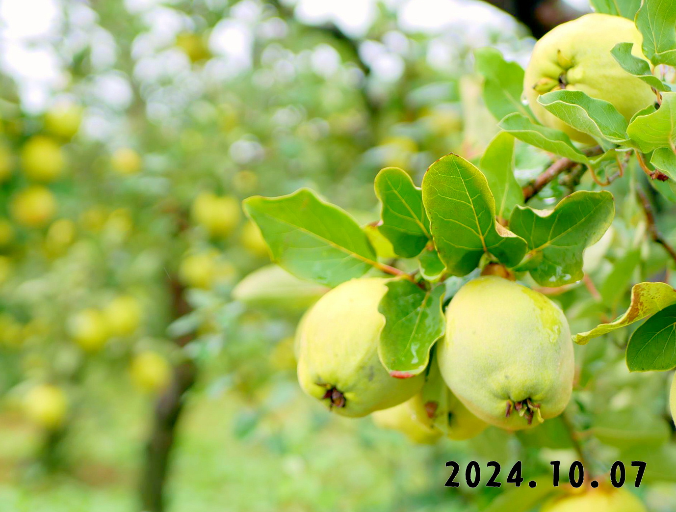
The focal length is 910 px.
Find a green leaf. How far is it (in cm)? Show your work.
Location: (311, 237)
Edge pixels: (245, 200), (368, 268)
Size in the image = √((368 − 245)² + (268 − 200)²) = 141 px
True size ≈ 8.2 cm
Depth = focal length × true size / size in the image = 910 × 8.2 / 141 = 52.9 cm
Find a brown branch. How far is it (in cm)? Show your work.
Location: (556, 173)
Edge pixels: (523, 193), (599, 148)
Size in the image = √((599 − 523)² + (193 − 148)²) = 88 px
True size ≈ 5.2 cm
Depth = focal length × true size / size in the image = 910 × 5.2 / 88 = 53.8 cm
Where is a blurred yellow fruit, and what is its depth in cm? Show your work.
Location: (204, 270)
Edge pixels: (178, 272), (234, 267)
Size in the image = √((234 − 178)² + (272 − 267)²) = 56 px
True size ≈ 9.1 cm
Depth = focal length × true size / size in the image = 910 × 9.1 / 56 = 147.9 cm
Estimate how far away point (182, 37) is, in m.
1.717
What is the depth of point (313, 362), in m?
0.495
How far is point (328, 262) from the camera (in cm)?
53.6
